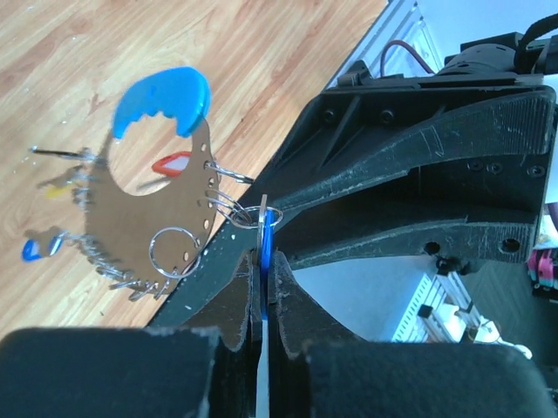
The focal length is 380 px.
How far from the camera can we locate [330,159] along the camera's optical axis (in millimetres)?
162

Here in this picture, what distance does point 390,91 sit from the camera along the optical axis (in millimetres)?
168

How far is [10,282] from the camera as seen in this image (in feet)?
1.125

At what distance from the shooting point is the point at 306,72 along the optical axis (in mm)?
560

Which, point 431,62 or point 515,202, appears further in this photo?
point 431,62

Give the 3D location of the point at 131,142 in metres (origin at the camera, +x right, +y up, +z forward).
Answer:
(-0.161, 0.073, 0.405)

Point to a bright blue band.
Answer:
(161,101)

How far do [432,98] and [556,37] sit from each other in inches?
4.32

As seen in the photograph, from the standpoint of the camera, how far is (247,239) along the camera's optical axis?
51.0cm

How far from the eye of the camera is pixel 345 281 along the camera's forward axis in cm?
65.2

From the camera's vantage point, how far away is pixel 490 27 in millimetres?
689

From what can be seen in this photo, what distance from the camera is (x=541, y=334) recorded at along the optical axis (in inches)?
165.94

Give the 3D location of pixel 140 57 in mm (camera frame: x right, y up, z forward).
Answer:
(-150, 165, 404)

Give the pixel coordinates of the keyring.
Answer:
(153, 214)

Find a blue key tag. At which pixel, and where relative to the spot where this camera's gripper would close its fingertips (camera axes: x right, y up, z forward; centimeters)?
(265,247), offset (0.1, 0.6, -2.4)

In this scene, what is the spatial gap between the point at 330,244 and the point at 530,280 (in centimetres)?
451.5

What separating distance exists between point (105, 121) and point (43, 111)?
5.6 cm

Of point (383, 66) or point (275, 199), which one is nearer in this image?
point (275, 199)

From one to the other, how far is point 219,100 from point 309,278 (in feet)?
0.982

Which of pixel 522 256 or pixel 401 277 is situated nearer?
pixel 522 256
